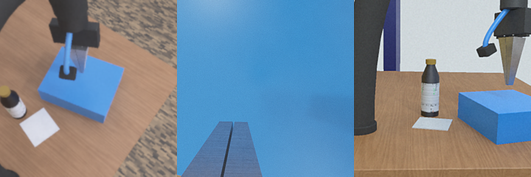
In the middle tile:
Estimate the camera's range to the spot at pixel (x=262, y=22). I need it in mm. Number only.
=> 113
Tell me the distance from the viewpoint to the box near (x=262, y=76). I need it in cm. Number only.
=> 12.5
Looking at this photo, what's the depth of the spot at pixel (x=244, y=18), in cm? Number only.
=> 11.3
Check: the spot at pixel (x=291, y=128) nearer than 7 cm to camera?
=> no
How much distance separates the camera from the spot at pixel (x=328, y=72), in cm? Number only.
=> 12.1
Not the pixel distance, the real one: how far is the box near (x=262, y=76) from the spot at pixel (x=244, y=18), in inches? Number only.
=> 1.3
